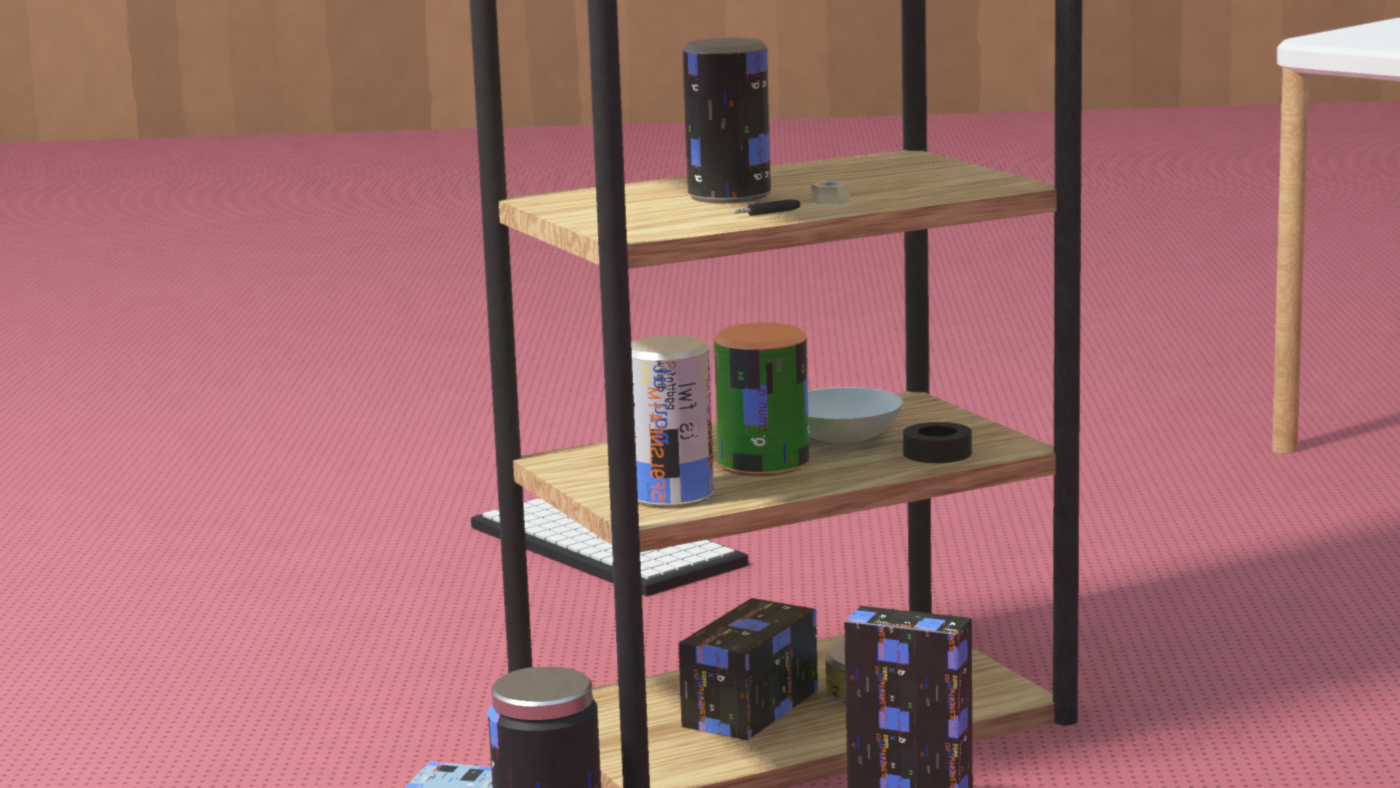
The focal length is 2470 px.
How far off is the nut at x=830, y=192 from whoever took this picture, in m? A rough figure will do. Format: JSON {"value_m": 1.9}
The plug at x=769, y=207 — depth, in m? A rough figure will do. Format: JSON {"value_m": 1.9}
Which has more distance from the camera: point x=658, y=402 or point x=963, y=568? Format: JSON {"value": "point x=963, y=568"}
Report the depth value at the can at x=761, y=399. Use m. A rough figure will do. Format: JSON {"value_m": 1.9}
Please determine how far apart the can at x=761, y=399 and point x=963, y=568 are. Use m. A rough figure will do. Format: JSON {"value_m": 0.6}
